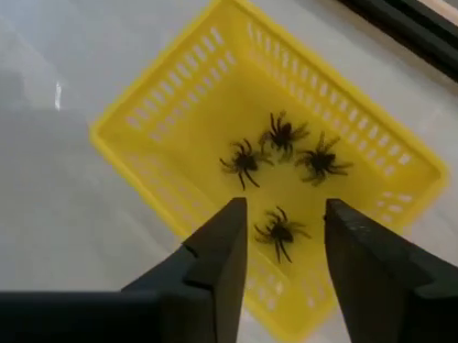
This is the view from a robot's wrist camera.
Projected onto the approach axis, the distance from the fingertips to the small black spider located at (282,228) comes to 96 mm.
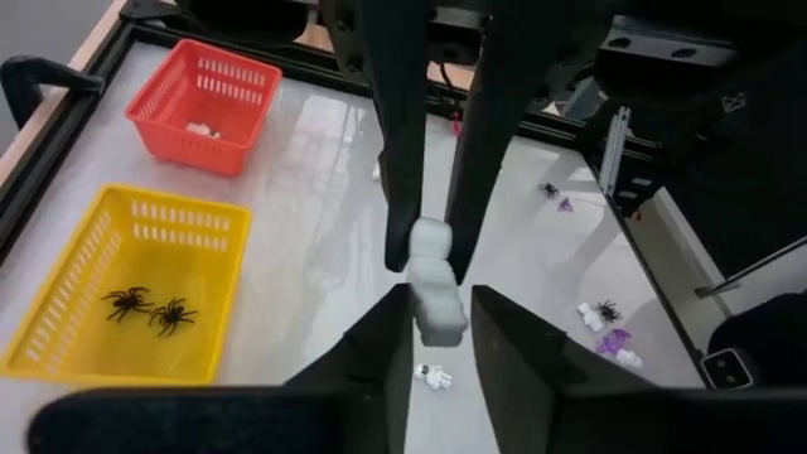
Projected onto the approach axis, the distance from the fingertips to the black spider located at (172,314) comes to 185 mm.
